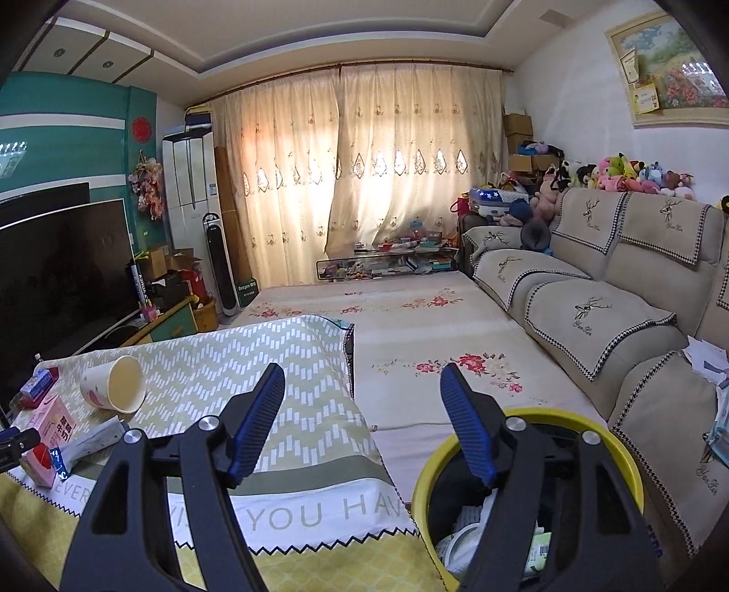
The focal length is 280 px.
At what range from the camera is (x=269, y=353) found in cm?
33.4

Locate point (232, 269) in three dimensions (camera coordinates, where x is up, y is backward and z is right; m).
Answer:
(0.268, -2.459, -1.230)

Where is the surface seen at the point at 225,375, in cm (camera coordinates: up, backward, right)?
(-9.4, -30.4, -16.6)

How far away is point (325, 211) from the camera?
2651mm

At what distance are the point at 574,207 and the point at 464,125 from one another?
1432 mm

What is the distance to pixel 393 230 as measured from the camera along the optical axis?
105.70 inches

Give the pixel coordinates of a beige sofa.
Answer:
(606, 292)

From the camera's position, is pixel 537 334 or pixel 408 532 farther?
pixel 537 334

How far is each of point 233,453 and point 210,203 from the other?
2668 millimetres

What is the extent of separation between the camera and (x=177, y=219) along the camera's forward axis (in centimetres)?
204.5

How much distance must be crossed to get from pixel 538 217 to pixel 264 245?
2.550m

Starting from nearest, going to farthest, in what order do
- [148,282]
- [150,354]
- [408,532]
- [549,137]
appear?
[408,532], [150,354], [148,282], [549,137]

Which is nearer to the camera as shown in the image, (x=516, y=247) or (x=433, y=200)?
(x=516, y=247)

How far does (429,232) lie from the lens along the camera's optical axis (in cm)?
261.8

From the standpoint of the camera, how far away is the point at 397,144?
239.2 cm

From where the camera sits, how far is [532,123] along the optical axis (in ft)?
6.564

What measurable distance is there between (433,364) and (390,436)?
0.441 metres

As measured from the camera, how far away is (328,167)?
2495 mm
